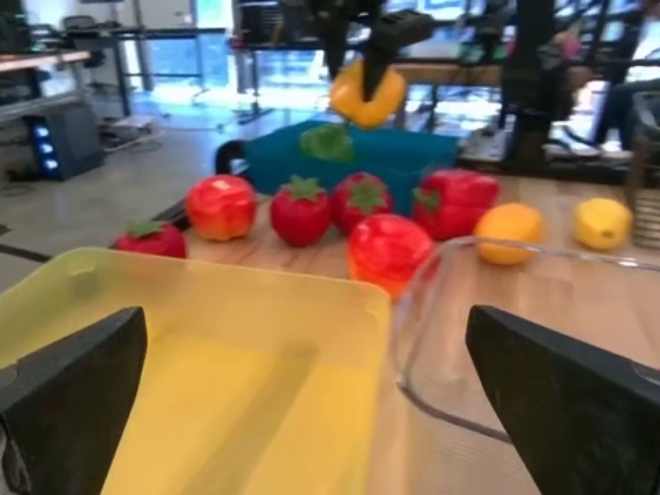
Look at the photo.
| shift to point the jaws at the yellow bin located at (250, 424) | Left by 2.0 cm, down by 14.3 cm. |
| fingertips to the yellow bin located at (250, 424) along approach axis | 13.1 cm. |
